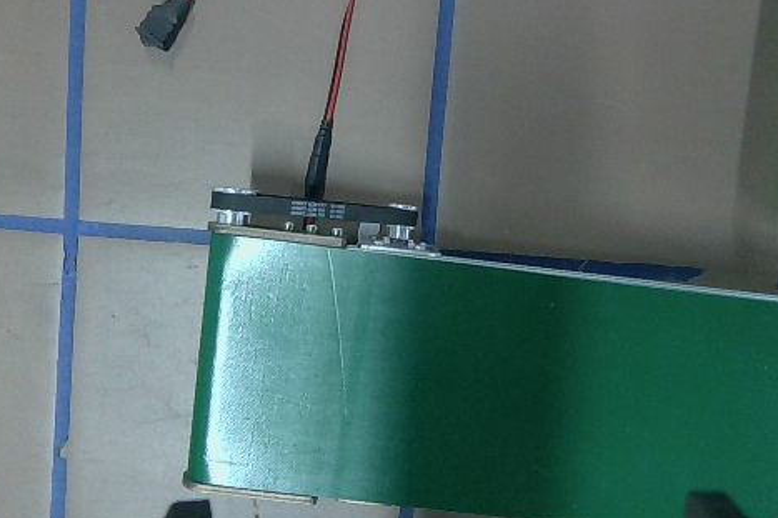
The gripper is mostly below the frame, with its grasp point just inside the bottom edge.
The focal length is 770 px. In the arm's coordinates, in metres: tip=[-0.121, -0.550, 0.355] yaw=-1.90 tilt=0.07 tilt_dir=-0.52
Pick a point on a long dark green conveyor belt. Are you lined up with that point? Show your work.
Long dark green conveyor belt: pixel (450, 383)
Spot straight below the gripper: (402, 311)
Offset right in the image ≈ 0.027 m
Offset up in the image ≈ -0.042 m
Image right, in the arm's axes = (cos(yaw), sin(yaw)) = (cos(-1.90), sin(-1.90)) = (-0.323, -0.946)
Image up, in the arm's axes = (-sin(yaw), cos(yaw)) = (0.946, -0.323)
Move = offset right × image right + offset up × image up = 0.027 × (-0.323, -0.946) + (-0.042) × (0.946, -0.323) = (-0.048, -0.012) m
Goal = tip + move = (-0.121, -0.550) + (-0.048, -0.012) = (-0.169, -0.562) m
Length of the move = √((-0.048)² + (-0.012)²) = 0.049 m
Lined up (within 0.02 m)? 0.049 ≥ 0.02, so no
